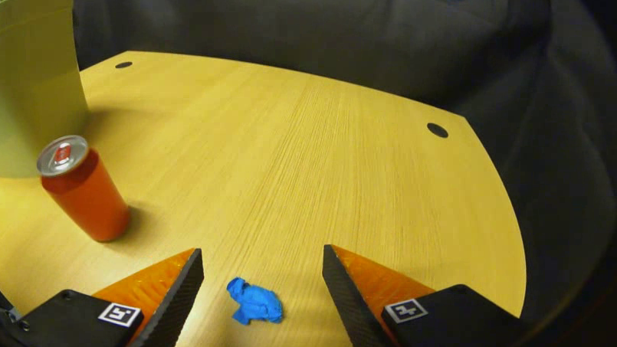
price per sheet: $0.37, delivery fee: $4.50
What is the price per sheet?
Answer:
$0.37
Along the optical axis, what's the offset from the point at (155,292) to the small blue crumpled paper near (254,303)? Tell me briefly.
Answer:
Just about 7.1 centimeters.
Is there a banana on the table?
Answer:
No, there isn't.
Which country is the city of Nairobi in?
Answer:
Kenya
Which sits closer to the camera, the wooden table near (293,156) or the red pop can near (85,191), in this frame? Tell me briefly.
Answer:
Looks like the red pop can.
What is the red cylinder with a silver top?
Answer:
It is a drink can.
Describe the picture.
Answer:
A two-fingered gripper with orange and black parts hovers over a wooden table holding a can, a small crumpled item and part of a pale container.
